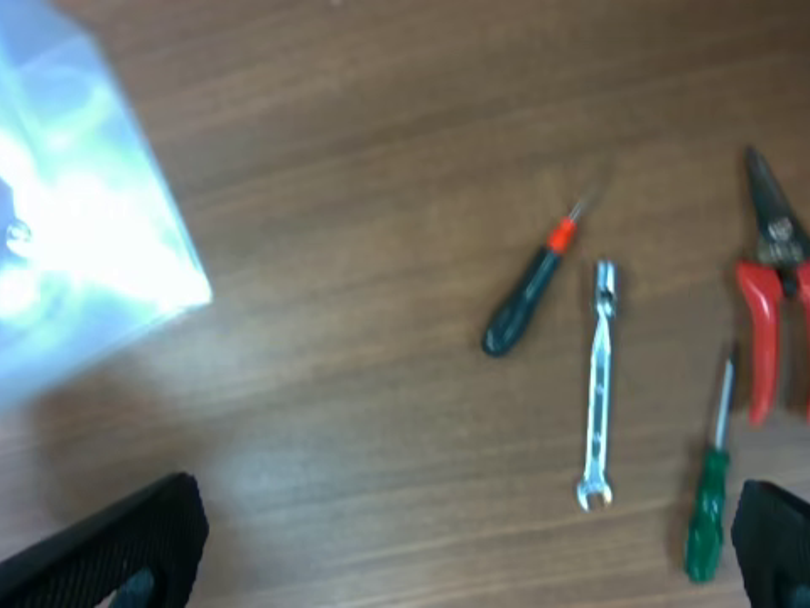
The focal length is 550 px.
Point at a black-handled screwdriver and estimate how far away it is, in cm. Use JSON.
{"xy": [522, 296], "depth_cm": 33.9}
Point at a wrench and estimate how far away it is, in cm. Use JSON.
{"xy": [598, 387], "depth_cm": 33.7}
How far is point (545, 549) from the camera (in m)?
0.327
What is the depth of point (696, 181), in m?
0.353
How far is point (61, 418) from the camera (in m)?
0.390
